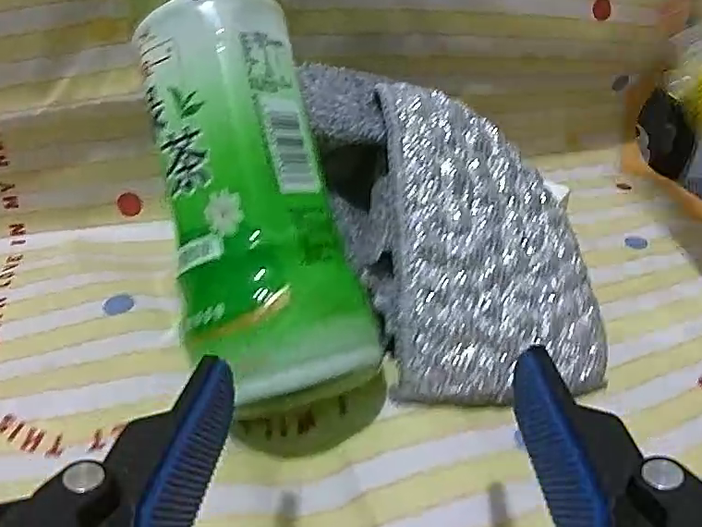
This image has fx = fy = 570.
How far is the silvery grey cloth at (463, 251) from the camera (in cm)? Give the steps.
Actual size ≈ 13.0 cm
Endpoints: (415, 87), (508, 404)
Apparent size = √((508 − 415)² + (404 − 87)²) = 330 px
Distance = focal length × actual size ÷ apparent size = 570 × 13.0 ÷ 330 = 22.5 cm
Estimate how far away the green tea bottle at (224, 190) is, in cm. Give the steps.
Actual size ≈ 5.5 cm
Endpoints: (170, 207), (320, 160)
Apparent size = √((320 − 170)² + (207 − 160)²) = 157 px
Distance = focal length × actual size ÷ apparent size = 570 × 5.5 ÷ 157 = 20.0 cm
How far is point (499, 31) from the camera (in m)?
0.310
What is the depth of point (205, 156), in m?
0.183
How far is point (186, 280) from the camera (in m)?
0.182
